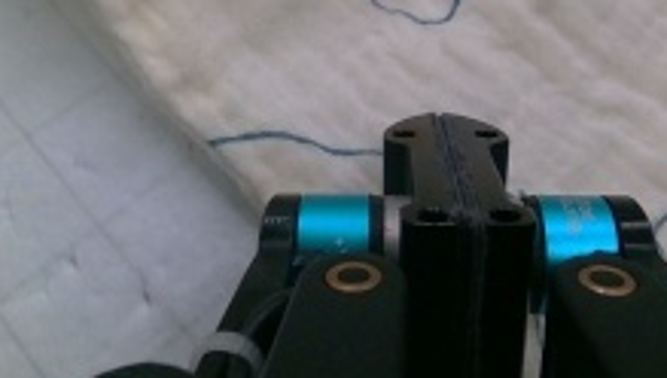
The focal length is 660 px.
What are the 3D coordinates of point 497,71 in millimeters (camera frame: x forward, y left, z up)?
(114, -29, 21)

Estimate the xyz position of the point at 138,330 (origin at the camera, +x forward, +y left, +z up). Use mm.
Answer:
(108, 31, -22)

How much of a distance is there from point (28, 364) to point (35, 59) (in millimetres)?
58

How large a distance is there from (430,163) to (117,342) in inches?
2.27

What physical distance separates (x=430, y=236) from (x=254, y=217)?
4.1 cm

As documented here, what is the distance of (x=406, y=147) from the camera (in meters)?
0.090

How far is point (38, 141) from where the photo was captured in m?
0.122

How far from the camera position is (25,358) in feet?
0.348

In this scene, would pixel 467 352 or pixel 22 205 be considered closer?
pixel 467 352

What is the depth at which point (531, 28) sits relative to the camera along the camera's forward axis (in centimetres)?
11.8

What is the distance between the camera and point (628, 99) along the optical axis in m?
0.113

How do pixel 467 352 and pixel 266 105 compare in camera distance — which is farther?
pixel 266 105

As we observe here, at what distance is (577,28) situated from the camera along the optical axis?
119 mm

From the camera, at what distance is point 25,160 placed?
0.394 ft

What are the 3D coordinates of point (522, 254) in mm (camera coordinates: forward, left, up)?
(75, -22, -7)

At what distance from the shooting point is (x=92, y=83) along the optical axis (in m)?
0.127

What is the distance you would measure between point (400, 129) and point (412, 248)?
24 millimetres

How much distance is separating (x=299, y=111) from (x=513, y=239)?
44mm

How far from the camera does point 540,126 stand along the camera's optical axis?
0.109m

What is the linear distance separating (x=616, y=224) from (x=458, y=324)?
0.023 metres

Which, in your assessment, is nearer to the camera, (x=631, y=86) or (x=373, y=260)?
(x=373, y=260)
